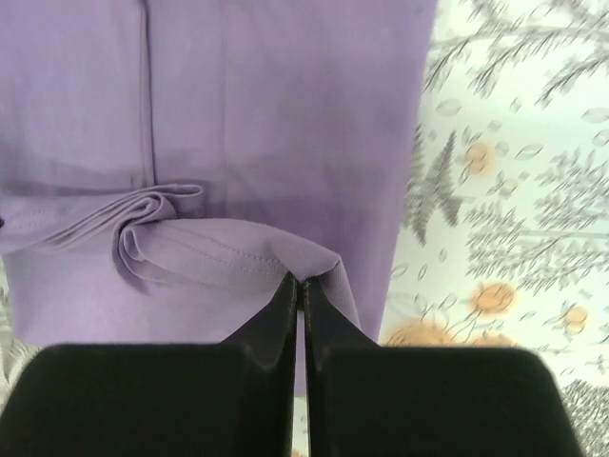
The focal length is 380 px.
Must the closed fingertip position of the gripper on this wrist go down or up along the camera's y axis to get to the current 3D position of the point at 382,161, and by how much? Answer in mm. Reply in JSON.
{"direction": "up", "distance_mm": 55}

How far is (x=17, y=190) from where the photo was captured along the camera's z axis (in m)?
0.237

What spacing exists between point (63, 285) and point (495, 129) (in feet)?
0.875

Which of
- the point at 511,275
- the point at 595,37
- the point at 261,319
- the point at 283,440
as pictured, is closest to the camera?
the point at 283,440

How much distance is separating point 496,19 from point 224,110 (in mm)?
136

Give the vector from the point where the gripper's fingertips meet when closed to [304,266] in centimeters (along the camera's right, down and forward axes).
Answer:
(0.1, -0.6, 0.0)

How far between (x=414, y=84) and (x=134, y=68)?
14.5 cm

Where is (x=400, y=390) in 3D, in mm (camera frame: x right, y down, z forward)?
(8, 14, 32)

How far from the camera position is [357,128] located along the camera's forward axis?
0.185m

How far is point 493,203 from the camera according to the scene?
194 millimetres

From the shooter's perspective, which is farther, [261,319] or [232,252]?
[232,252]

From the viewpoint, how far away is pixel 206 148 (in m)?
0.205

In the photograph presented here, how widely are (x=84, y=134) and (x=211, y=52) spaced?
91 millimetres

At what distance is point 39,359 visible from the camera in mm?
35

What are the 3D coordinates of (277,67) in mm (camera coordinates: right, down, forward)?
(-14, -82, 184)

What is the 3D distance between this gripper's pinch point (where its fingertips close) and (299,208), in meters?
0.065

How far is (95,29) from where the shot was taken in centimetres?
19.5

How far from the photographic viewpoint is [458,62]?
0.574 ft

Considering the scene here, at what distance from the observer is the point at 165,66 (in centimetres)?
19.5

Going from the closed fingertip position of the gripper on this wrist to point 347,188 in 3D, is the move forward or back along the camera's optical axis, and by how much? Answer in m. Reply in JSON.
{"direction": "forward", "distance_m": 0.047}

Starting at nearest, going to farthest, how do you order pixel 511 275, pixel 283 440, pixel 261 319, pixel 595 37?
pixel 283 440 → pixel 261 319 → pixel 595 37 → pixel 511 275

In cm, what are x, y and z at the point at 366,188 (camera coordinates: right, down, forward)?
(3.2, -2.3, 19.4)

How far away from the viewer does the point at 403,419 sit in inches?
1.21

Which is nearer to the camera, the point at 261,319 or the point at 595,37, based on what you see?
the point at 261,319

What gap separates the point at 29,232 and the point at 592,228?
0.304m

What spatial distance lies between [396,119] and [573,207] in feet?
0.331
